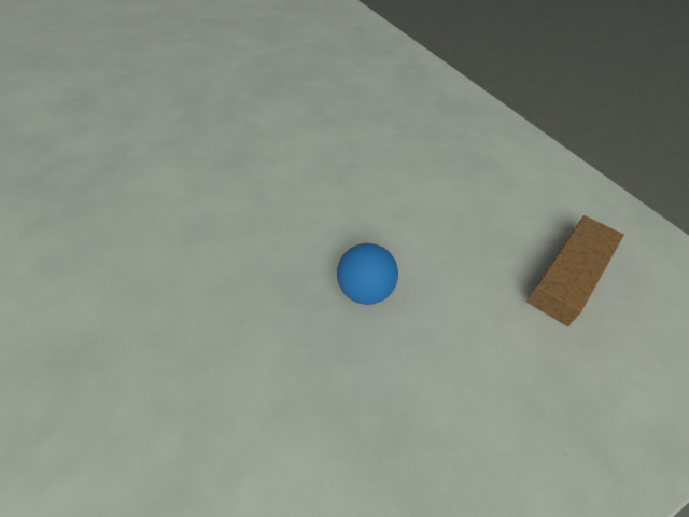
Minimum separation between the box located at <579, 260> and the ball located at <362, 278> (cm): 9.5 cm
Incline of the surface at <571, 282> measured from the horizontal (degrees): 0°
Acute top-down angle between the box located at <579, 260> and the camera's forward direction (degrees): 39°
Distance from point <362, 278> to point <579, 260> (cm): 16.1 cm
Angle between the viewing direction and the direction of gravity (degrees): 38°
